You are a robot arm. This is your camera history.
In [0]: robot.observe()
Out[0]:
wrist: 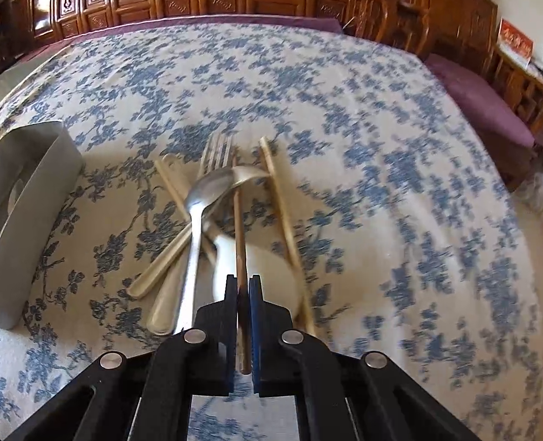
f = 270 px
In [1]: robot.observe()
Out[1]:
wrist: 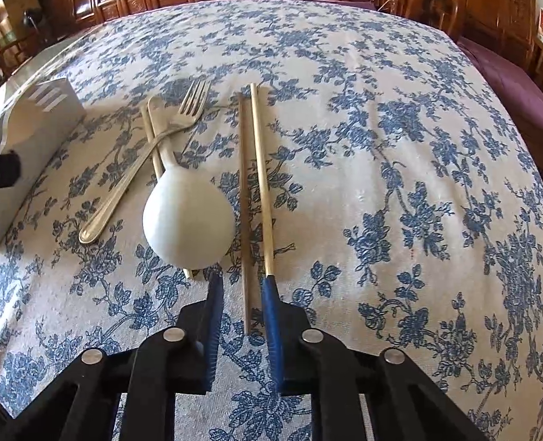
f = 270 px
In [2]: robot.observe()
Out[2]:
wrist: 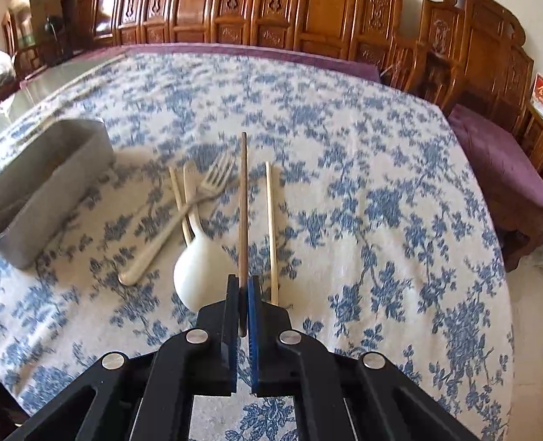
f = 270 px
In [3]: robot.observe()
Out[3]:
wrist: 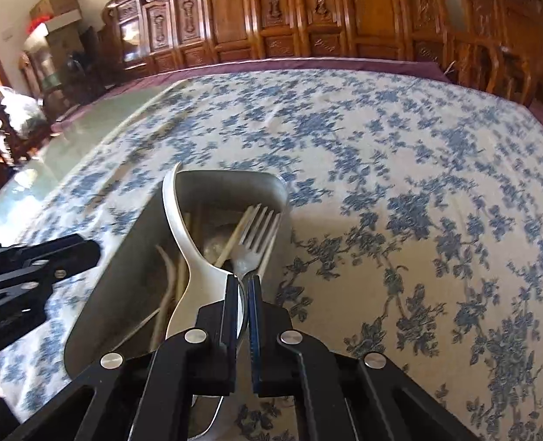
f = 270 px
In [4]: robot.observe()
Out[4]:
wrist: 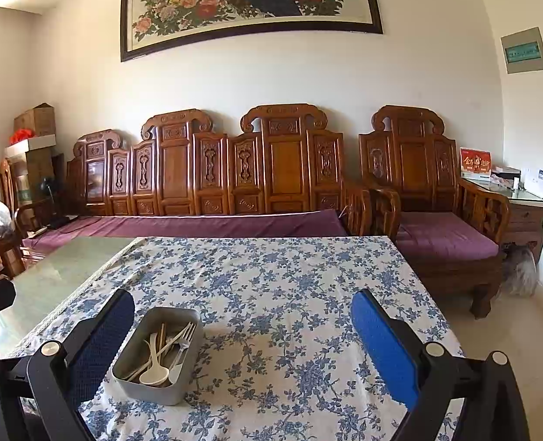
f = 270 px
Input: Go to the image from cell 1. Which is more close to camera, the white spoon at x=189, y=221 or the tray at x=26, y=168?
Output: The white spoon, it seems.
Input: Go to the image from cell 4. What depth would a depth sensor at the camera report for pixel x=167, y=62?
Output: It's 1491 mm away.
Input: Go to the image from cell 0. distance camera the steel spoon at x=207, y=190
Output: Estimated at 210 mm.
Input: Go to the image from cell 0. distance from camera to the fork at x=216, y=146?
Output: Somewhere near 256 mm.
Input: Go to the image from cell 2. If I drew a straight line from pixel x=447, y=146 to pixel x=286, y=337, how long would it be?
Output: Best guess: 515 mm.
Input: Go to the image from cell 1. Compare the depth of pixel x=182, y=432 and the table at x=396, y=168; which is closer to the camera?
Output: Pixel x=182, y=432, by the look of it.
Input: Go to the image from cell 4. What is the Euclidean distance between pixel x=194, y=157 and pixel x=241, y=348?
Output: 1375 mm or so.
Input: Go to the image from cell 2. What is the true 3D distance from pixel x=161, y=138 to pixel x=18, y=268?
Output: Estimated: 259 mm.
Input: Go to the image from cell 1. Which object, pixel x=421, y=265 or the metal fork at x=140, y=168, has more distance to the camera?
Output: The metal fork at x=140, y=168 is the farther one.
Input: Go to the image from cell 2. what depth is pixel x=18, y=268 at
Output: I'd estimate 185 mm.
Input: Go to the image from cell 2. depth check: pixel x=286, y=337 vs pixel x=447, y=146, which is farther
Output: Pixel x=447, y=146 is farther.
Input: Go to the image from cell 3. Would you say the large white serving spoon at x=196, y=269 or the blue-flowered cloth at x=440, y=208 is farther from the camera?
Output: The blue-flowered cloth.
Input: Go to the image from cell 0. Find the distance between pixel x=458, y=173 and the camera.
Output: Approximately 274 mm.
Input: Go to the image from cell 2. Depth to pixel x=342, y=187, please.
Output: It's about 308 mm away.
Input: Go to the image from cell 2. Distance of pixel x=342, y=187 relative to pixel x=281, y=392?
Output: They're about 269 mm apart.
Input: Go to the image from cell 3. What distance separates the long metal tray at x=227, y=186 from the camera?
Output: Around 246 mm.
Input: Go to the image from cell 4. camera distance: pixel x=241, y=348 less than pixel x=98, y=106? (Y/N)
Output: Y
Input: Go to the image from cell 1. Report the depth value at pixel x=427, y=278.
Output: Its depth is about 140 mm.
